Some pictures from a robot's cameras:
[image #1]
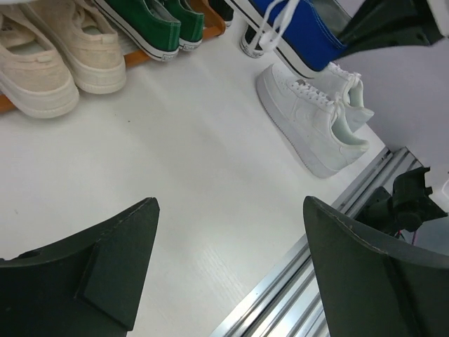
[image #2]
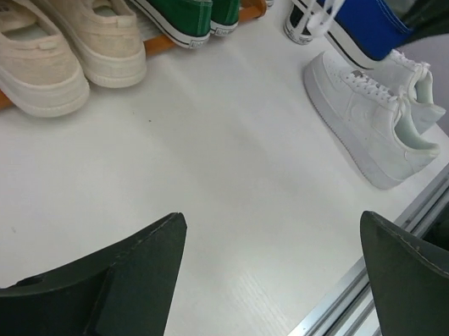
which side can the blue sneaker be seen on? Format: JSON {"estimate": "right"}
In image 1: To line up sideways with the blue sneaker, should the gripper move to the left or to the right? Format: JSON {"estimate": "right"}
